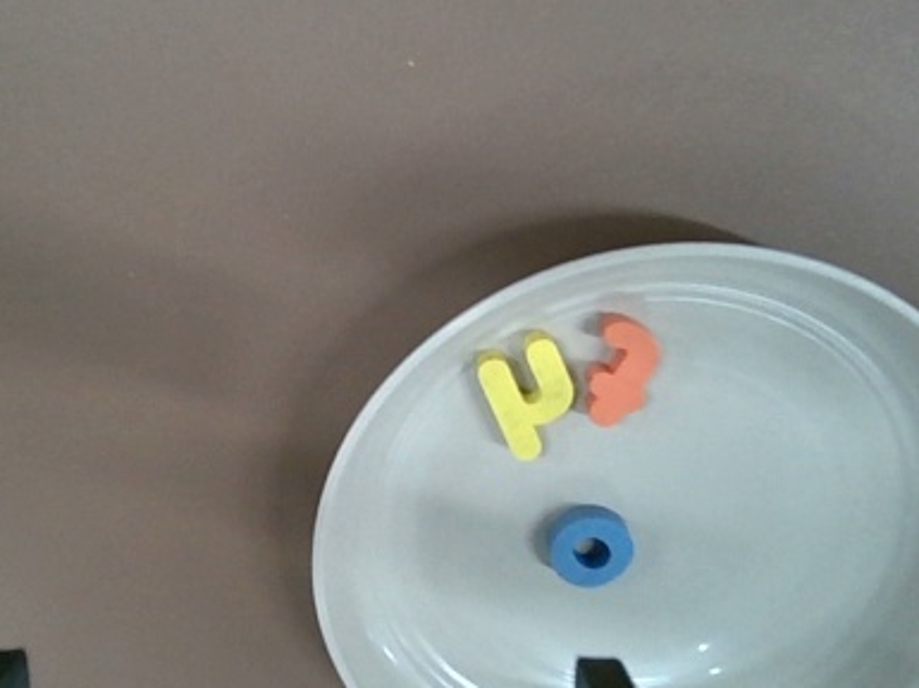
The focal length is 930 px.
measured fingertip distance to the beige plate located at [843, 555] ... 0.19 m
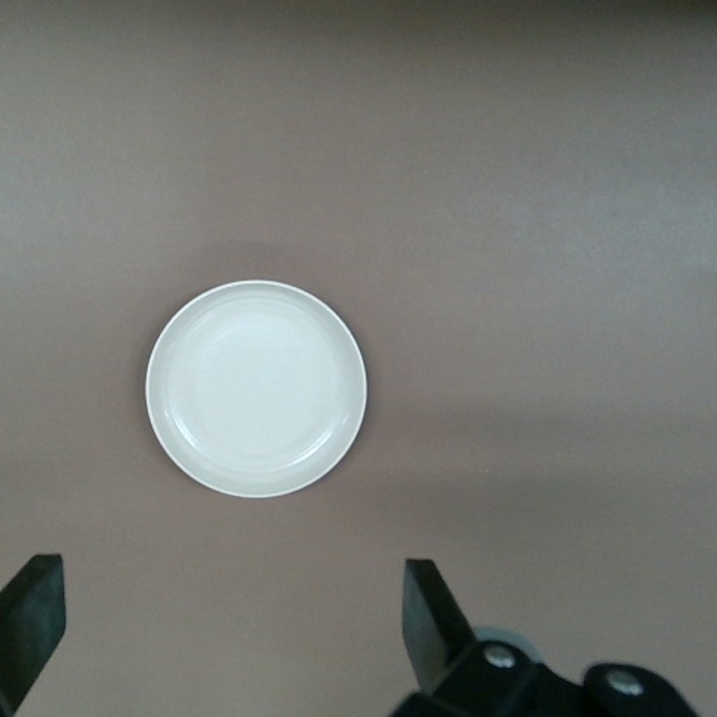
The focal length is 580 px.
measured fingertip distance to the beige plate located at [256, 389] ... 0.38 m
